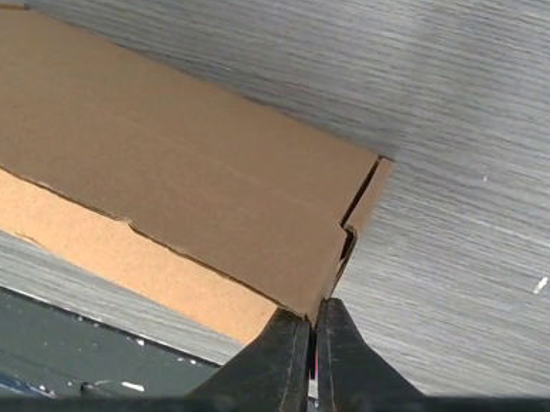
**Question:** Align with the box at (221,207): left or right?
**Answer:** left

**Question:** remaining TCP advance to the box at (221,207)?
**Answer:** about 18 mm

